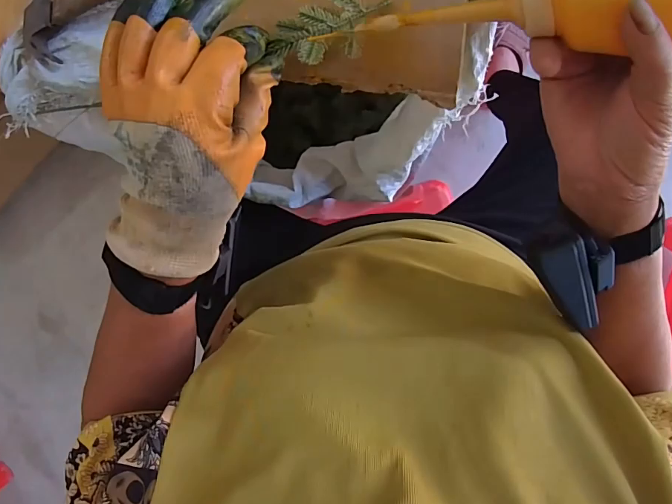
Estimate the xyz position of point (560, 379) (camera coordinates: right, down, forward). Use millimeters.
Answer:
(126, 68, 226)

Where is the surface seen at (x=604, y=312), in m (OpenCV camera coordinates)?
(0.165, 0.034, 0.243)

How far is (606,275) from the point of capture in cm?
23.1

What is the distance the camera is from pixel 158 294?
0.270m

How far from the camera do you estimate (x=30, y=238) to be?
4.053ft

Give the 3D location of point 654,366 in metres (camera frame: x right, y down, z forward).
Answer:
(0.226, 0.074, 0.257)

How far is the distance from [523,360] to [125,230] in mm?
245

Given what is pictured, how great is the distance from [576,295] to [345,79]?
19.3 centimetres

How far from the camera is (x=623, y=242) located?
22.5 centimetres

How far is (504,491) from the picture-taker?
178mm

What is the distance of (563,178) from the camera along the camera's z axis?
0.244 metres

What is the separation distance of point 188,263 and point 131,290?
0.048 m

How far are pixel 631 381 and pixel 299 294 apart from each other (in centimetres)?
24.7

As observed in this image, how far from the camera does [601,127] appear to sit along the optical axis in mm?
202

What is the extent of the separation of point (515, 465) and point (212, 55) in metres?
0.248

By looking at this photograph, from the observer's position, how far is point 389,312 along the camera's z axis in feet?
0.952

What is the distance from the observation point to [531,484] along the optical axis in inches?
7.06
